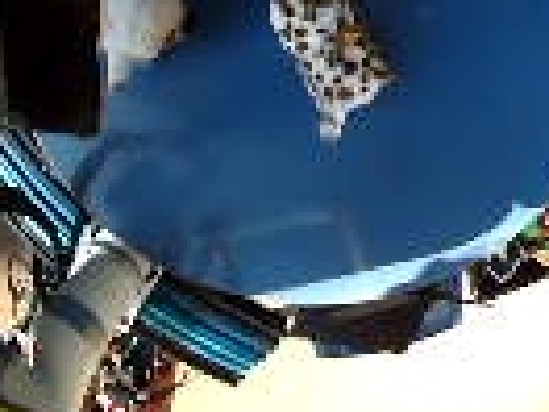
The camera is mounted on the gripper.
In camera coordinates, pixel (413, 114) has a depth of 36.0 cm.
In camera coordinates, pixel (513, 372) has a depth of 181.4 cm.
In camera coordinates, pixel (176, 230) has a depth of 44.6 cm.
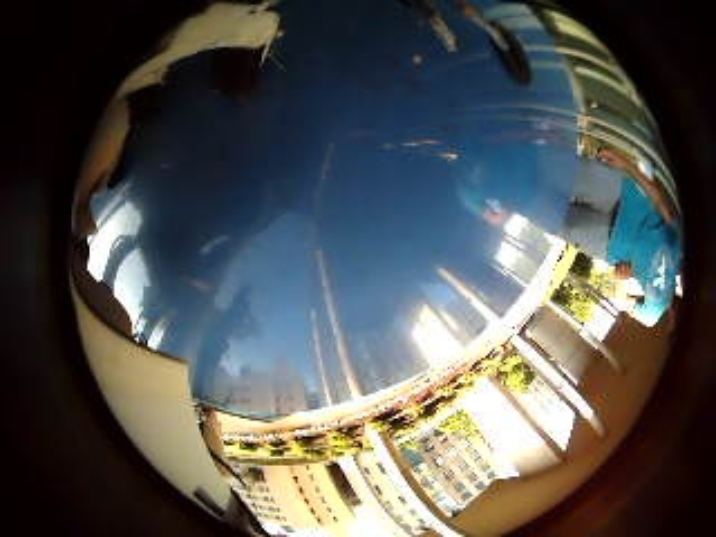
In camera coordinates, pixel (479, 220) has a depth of 12.7 cm.
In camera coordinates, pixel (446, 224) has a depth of 11.1 cm.
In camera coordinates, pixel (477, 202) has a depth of 11.6 cm.
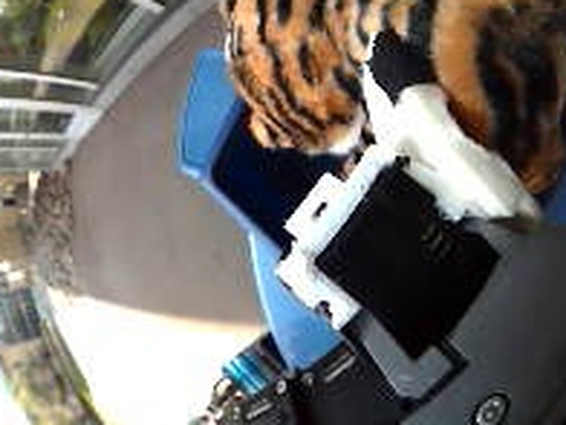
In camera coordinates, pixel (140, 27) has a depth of 105.9 cm.
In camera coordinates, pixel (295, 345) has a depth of 30.2 cm.
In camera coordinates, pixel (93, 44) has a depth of 102.8 cm.
